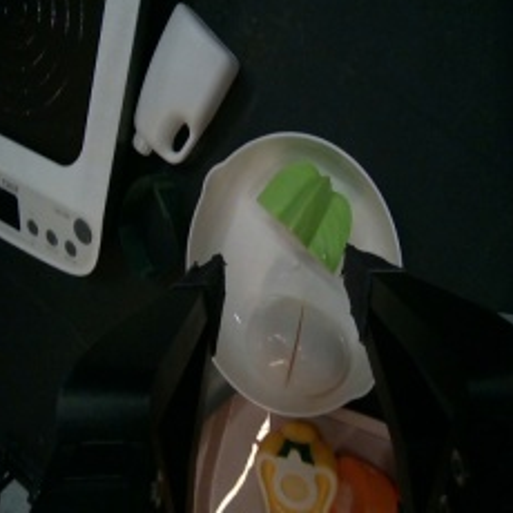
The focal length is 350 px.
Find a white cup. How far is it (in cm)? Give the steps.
Location: (179, 81)
Edge pixels: (147, 72), (217, 107)
Size in pixels = sqrt((217 - 147)**2 + (107 - 72)**2) = 78 px
Actual size ~ 4.3 cm
Distance from the camera = focal length * actual size / size in pixels = 350 * 4.3 / 78 = 19.3 cm
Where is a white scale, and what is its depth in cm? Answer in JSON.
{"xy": [59, 99], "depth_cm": 20.8}
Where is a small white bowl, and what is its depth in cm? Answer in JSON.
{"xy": [237, 210], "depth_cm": 21.4}
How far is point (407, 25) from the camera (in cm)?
18.9
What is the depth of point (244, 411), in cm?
23.1
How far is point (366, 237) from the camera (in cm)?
19.9
